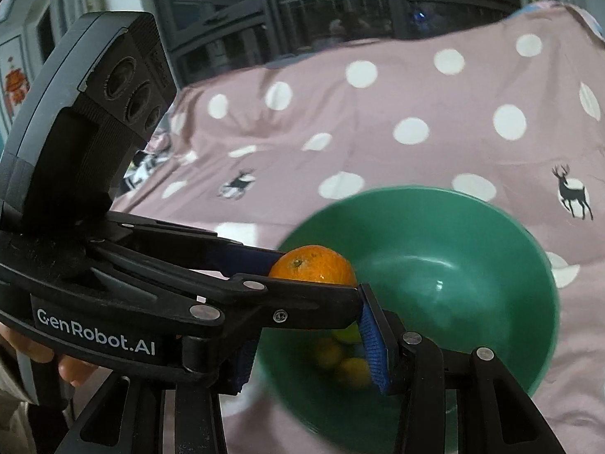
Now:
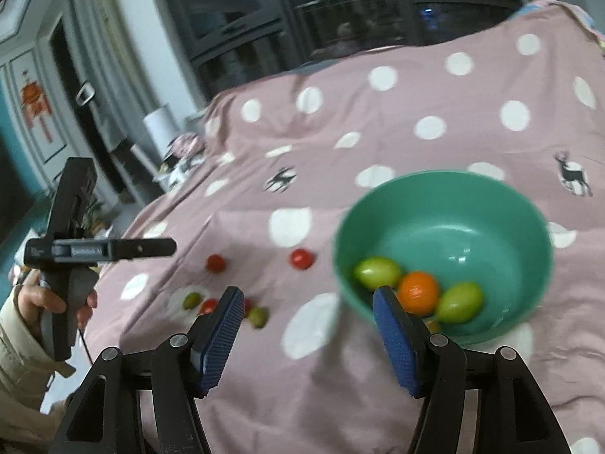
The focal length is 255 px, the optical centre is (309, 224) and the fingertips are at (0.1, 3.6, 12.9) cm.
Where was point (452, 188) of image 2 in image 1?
[432, 209]
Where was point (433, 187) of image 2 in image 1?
[409, 206]
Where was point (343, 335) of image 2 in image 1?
[269, 400]
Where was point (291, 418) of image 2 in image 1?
out of view
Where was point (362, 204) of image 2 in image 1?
[319, 220]
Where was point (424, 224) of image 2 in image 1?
[394, 251]
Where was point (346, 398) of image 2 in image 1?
out of view
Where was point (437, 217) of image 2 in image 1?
[411, 243]
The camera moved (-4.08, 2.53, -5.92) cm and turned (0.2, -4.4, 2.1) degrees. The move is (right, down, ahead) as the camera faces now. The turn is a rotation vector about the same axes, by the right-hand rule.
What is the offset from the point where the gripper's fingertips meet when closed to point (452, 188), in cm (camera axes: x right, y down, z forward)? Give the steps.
In image 1: (432, 209)
Lens distortion: too large to triangulate
Depth by eye ≈ 26.2 cm
Right of the camera ≈ 16.6 cm
Down from the camera ≈ -4.2 cm
Offset = (right, down, depth) - fingertips = (16.6, -4.2, 26.2) - (0.1, 3.6, 12.9) = (16.5, -7.8, 13.3) cm
Between the fingers? no
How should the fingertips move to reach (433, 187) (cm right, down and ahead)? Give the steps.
In image 1: (409, 206)
Lens distortion: too large to triangulate
Depth by eye ≈ 27.2 cm
Right of the camera ≈ 14.5 cm
Down from the camera ≈ -4.3 cm
Offset = (right, down, depth) - fingertips = (14.5, -4.3, 27.2) - (0.1, 3.6, 12.9) = (14.4, -7.9, 14.3) cm
Between the fingers? no
